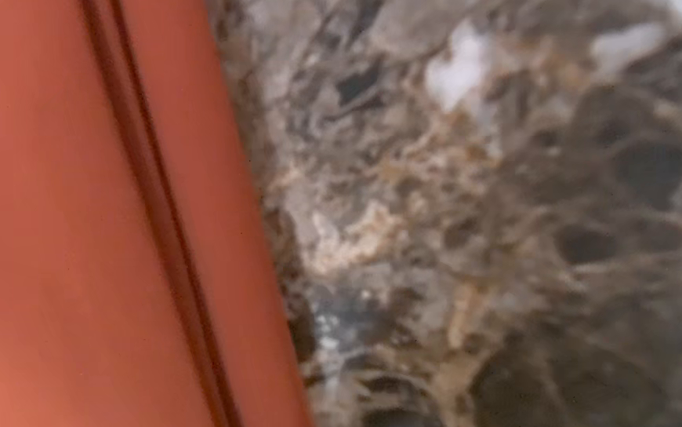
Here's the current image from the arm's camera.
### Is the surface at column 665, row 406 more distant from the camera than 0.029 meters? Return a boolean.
True

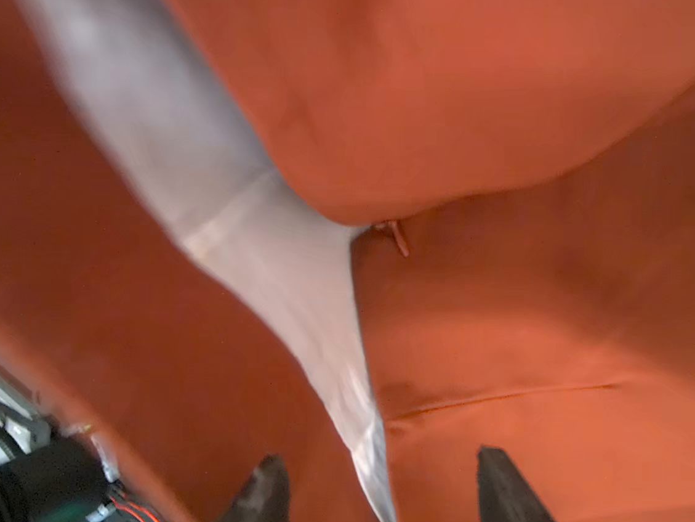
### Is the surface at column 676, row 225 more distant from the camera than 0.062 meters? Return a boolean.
True

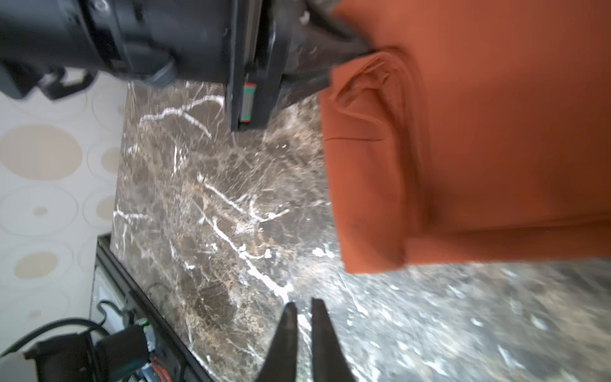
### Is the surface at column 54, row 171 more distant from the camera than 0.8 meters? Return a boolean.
False

